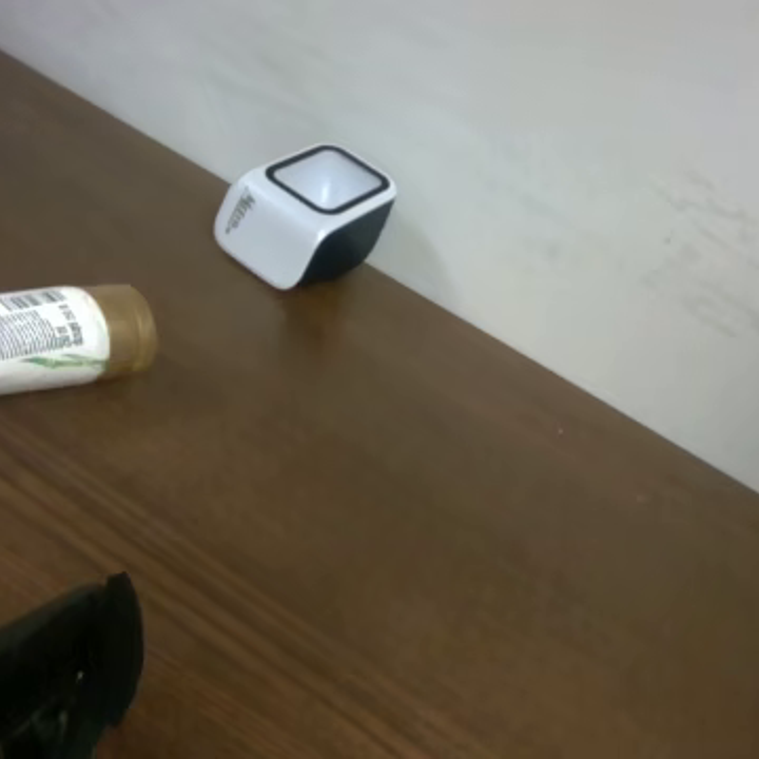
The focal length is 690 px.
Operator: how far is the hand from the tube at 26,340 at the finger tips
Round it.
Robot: 11 inches
